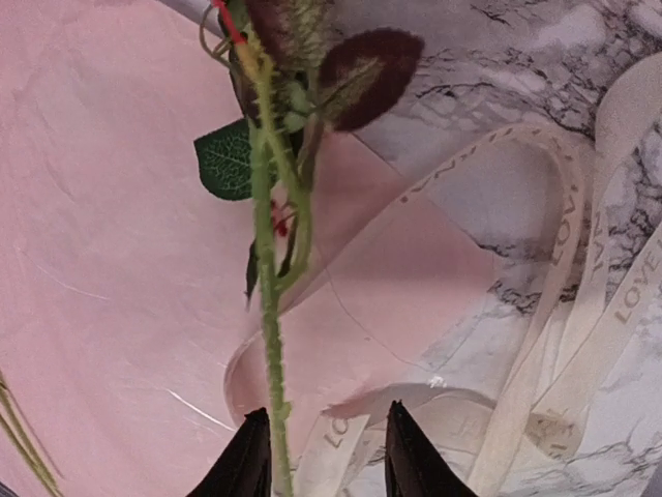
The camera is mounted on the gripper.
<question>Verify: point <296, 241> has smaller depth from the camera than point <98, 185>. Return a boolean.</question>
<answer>true</answer>
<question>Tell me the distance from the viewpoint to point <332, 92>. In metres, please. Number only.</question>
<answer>0.125</answer>
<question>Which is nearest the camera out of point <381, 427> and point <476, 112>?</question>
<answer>point <476, 112></answer>
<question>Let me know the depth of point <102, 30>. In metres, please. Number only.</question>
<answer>0.134</answer>
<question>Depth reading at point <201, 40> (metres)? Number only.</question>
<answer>0.129</answer>
